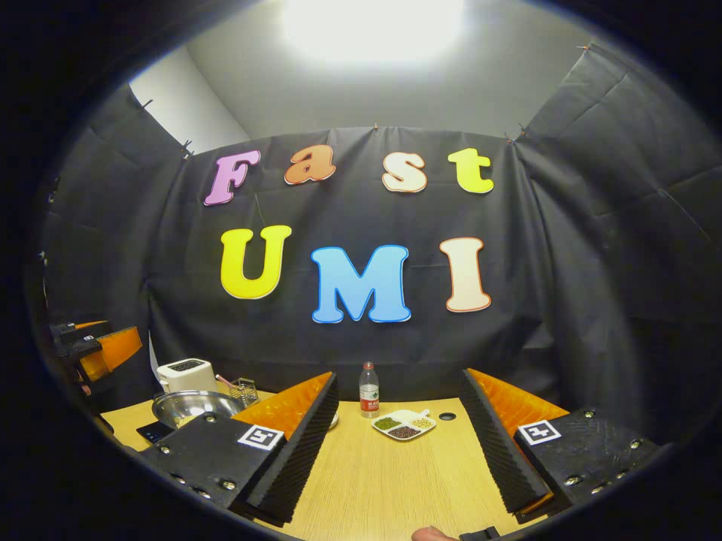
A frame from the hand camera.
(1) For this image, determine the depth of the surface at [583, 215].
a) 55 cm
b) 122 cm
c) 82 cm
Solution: a
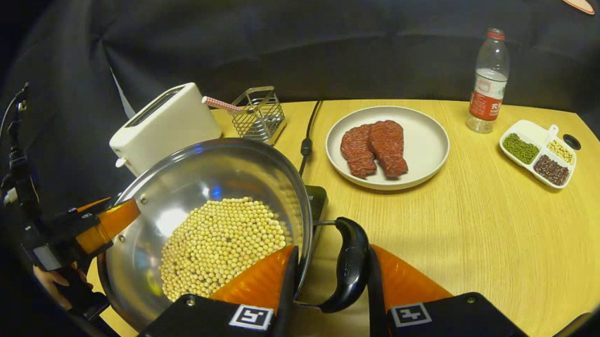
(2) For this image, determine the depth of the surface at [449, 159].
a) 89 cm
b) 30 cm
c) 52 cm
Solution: b
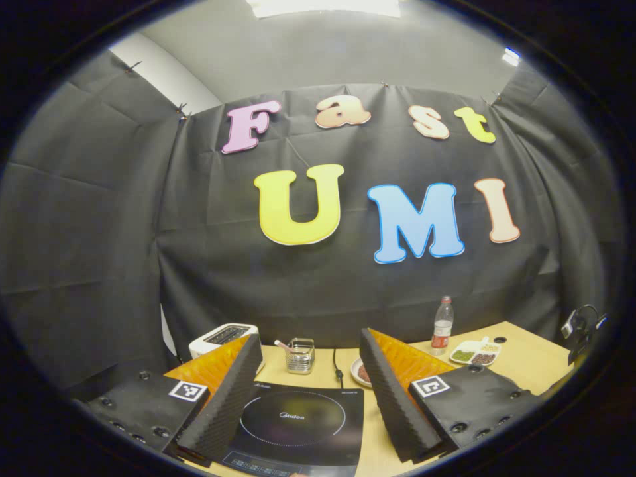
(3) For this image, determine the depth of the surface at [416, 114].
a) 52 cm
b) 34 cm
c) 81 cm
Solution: c
